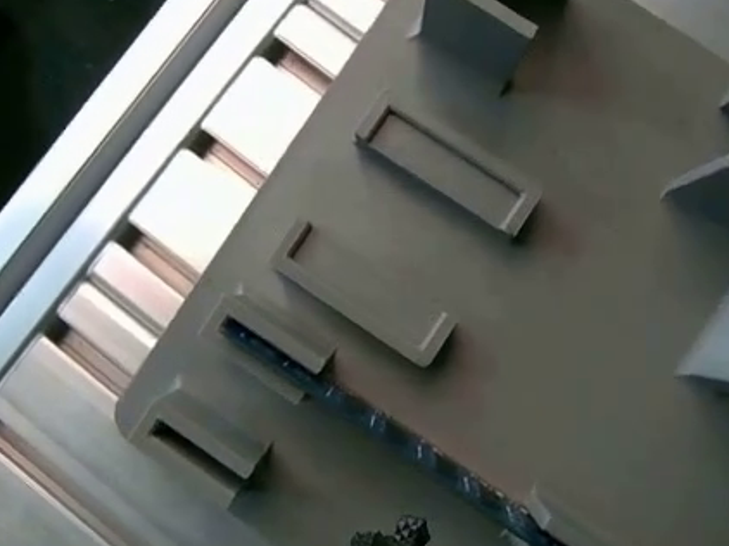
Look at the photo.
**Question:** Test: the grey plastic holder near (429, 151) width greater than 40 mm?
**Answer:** No

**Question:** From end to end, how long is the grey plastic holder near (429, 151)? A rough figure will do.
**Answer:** 57 mm

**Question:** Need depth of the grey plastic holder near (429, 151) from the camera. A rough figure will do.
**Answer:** 207 mm

